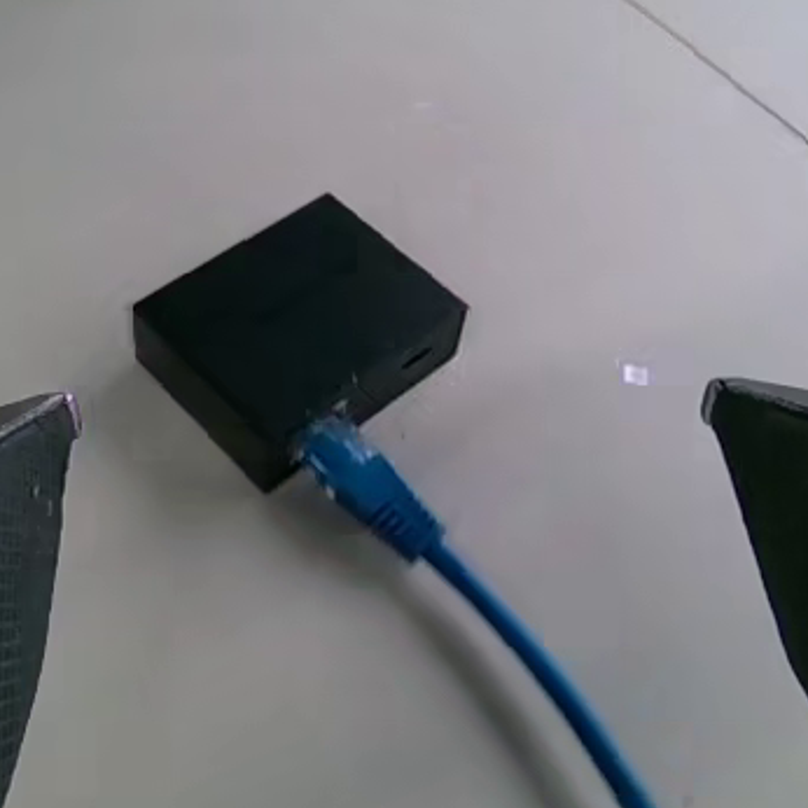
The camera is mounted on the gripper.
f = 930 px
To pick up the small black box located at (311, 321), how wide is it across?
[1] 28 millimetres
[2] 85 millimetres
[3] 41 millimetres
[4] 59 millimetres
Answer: [4] 59 millimetres
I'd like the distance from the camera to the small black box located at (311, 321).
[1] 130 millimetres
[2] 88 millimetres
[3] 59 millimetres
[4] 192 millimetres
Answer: [4] 192 millimetres
